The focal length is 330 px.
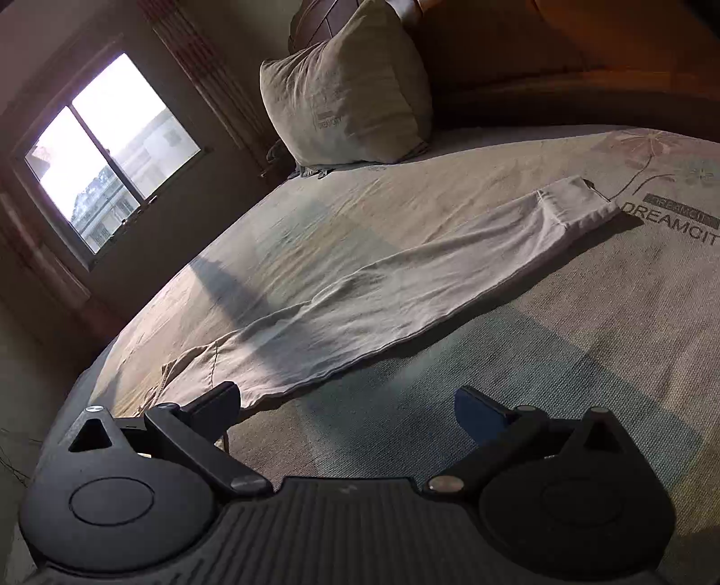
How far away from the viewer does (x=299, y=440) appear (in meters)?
0.239

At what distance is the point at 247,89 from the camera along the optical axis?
1.976 m

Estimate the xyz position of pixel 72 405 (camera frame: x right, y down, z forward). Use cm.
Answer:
(-116.2, 40.8, 101.5)

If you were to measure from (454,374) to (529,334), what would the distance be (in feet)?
0.178

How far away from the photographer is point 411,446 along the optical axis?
7.21 inches

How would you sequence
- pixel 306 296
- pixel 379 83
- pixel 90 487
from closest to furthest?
pixel 90 487
pixel 306 296
pixel 379 83

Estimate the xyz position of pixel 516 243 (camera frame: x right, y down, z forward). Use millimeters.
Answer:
(136, -53, 244)

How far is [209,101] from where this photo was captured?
6.189 ft

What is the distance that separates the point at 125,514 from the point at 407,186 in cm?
51.8

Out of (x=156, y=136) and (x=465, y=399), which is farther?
(x=156, y=136)

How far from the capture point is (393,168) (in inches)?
23.38

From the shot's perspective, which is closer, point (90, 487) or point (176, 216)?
point (90, 487)

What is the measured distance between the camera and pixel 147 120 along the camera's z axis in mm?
1996

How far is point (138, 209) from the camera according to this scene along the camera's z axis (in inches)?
86.54

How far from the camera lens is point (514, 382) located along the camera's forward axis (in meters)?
0.170

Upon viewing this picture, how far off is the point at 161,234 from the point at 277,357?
2438mm

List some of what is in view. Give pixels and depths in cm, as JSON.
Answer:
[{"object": "patterned bedspread", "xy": [585, 360], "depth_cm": 14.8}]

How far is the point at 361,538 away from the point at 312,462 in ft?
0.623
